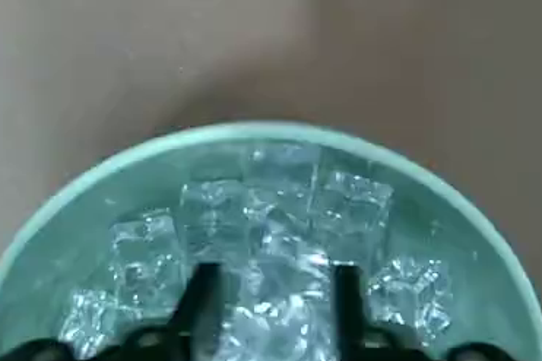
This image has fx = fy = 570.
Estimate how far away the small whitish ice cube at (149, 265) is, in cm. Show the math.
Real size ≈ 2.0 cm
Opposite edges: (113, 274), (181, 258)
Size in pixels = √((181 - 113)² + (274 - 258)²) = 70 px
Distance from the camera = focal length × real size / size in pixels = 570 × 2.0 / 70 = 16.3 cm
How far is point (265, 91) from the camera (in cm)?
17.0
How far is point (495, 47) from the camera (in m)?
0.17
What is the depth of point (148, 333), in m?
0.11
